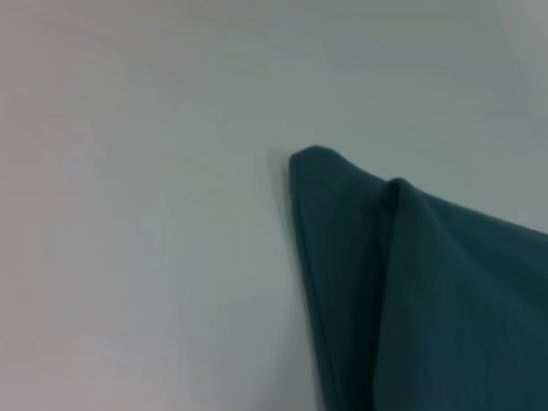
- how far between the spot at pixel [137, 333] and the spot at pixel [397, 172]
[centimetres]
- 19.6 centimetres
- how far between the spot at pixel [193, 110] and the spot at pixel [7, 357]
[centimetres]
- 16.3 centimetres
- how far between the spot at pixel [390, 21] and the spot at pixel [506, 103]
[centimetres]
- 10.7 centimetres
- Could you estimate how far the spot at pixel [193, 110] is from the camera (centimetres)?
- 33.4 centimetres
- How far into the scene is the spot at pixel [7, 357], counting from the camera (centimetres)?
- 20.1 centimetres
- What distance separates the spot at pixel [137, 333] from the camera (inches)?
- 8.9 inches
